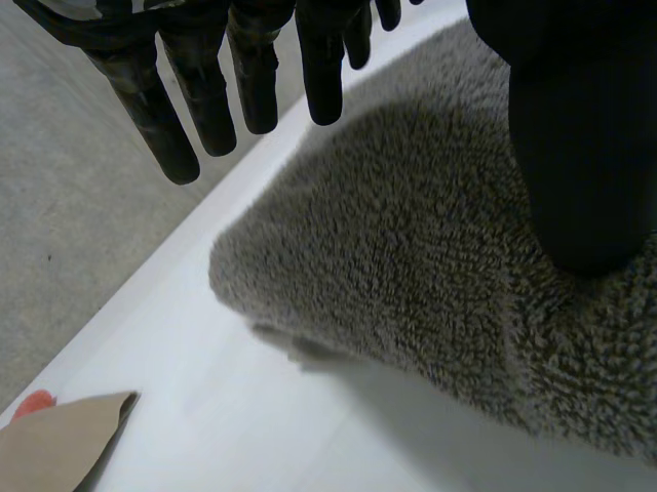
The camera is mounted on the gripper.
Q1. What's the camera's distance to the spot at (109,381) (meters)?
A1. 0.367 m.

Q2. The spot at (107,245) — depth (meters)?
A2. 0.600 m.

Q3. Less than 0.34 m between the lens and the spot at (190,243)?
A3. No.

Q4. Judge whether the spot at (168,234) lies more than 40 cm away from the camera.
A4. Yes.

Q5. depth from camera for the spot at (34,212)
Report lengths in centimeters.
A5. 54.8 cm.

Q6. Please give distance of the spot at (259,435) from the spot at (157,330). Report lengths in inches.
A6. 8.7 in.

